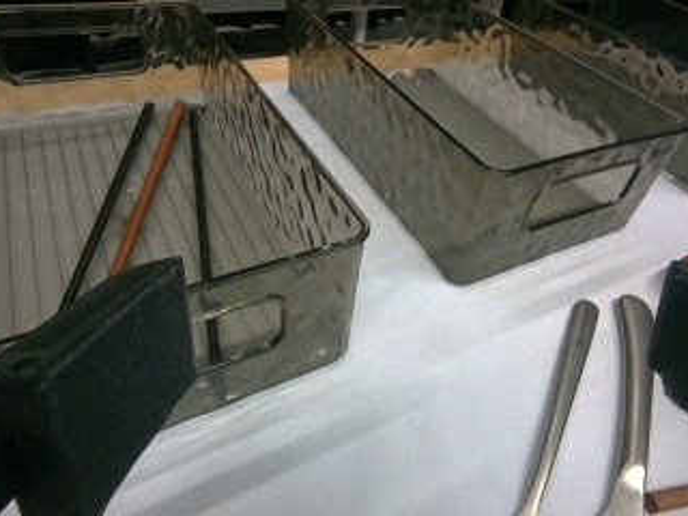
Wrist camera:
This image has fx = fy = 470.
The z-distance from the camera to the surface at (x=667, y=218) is 318 millimeters.
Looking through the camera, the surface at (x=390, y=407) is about 202 millimeters away.
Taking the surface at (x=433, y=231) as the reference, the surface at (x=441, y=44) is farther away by 173 millimeters.
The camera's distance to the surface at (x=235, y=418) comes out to 194 millimeters.
